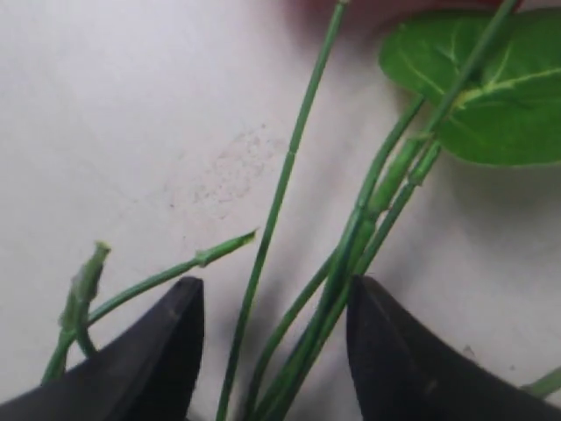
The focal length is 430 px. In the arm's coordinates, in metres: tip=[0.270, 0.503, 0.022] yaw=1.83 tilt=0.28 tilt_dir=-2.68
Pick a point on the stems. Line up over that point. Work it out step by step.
Stems: at (351, 253)
Where the gripper would land: (280, 278)
Offset right in the picture: about 0.023 m
Offset up in the picture: about 0.010 m
Picture right, in the arm's axes = (cos(yaw), sin(yaw)) = (cos(1.83), sin(1.83)) = (-0.256, 0.967)
Picture up, in the arm's axes = (-sin(yaw), cos(yaw)) = (-0.967, -0.256)
Move = offset right * picture right + offset up * picture up = 0.023 * (-0.256, 0.967) + 0.010 * (-0.967, -0.256) = (-0.016, 0.020) m
Goal = tip + move = (0.270, 0.503) + (-0.016, 0.020) = (0.254, 0.523) m
Length of the move = sqrt((-0.016)^2 + 0.020^2) = 0.026 m
Lined up before the move (within 0.02 m)? 0.026 >= 0.02, so no
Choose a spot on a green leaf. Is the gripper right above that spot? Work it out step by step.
Green leaf: at (478, 88)
Where the gripper would land: (280, 278)
Offset right in the picture: about 0.050 m
Offset up in the picture: about 0.060 m
Picture right, in the arm's axes = (cos(yaw), sin(yaw)) = (cos(1.83), sin(1.83)) = (-0.256, 0.967)
Picture up, in the arm's axes = (-sin(yaw), cos(yaw)) = (-0.967, -0.256)
Move = offset right * picture right + offset up * picture up = 0.050 * (-0.256, 0.967) + 0.060 * (-0.967, -0.256) = (-0.071, 0.033) m
Goal = tip + move = (0.270, 0.503) + (-0.071, 0.033) = (0.199, 0.536) m
Length of the move = sqrt((-0.071)^2 + 0.033^2) = 0.078 m
Lined up (within 0.02 m)? 0.078 >= 0.02, so no
